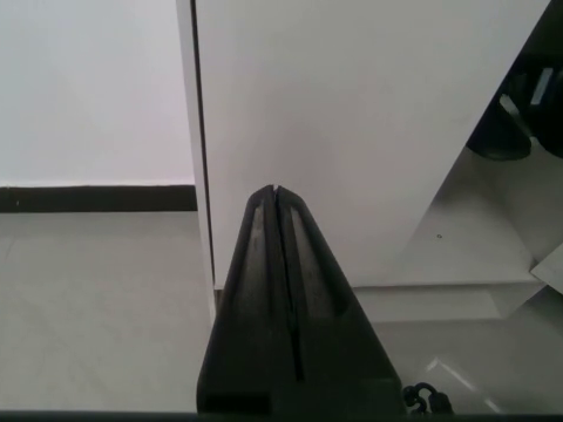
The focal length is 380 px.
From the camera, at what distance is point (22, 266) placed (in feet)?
1.764

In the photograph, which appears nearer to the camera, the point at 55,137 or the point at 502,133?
the point at 502,133

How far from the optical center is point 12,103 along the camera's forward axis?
18.10 inches

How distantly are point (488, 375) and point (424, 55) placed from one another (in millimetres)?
474

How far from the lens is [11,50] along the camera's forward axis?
1.366ft

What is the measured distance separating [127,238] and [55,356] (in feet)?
0.634

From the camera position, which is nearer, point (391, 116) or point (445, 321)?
point (391, 116)

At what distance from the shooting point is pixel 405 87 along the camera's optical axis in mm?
257

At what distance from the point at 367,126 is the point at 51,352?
0.487 m

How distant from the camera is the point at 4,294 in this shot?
1.675ft

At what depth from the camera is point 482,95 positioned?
0.879ft

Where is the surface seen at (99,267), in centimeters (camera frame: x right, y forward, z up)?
(-27.5, 55.0, -8.6)

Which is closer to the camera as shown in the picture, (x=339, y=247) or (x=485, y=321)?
(x=339, y=247)

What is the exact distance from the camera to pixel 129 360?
1.587 feet

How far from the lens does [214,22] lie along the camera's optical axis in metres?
0.210

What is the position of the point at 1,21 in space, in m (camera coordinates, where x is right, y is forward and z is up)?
(-0.311, 0.394, 0.211)

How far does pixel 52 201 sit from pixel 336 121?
19.67 inches

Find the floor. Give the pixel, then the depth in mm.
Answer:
(12, 317), 496 mm
